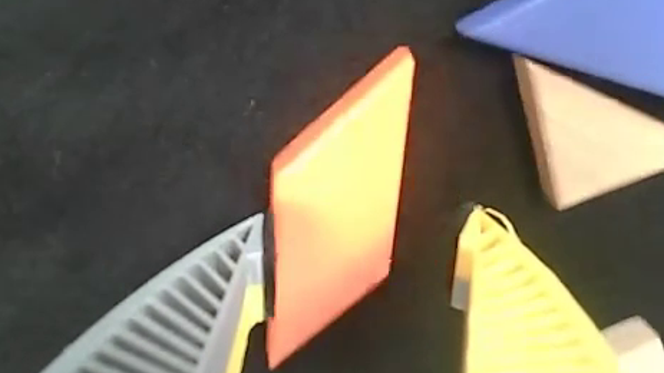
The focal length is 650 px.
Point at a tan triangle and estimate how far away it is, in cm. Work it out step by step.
Location: (593, 138)
Edge pixels: (562, 210), (616, 99)
Size in pixels = sqrt((616 - 562)^2 + (210 - 99)^2) = 123 px
Physical size ≈ 2.5 cm
Distance = focal length * physical size / size in pixels = 650 * 2.5 / 123 = 13.2 cm
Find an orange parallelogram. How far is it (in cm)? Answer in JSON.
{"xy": [342, 204], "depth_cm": 13.2}
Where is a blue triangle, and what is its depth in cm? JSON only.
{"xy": [636, 15], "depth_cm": 12.3}
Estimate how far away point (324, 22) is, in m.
0.122
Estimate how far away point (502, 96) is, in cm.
13.3
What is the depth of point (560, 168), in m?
0.133
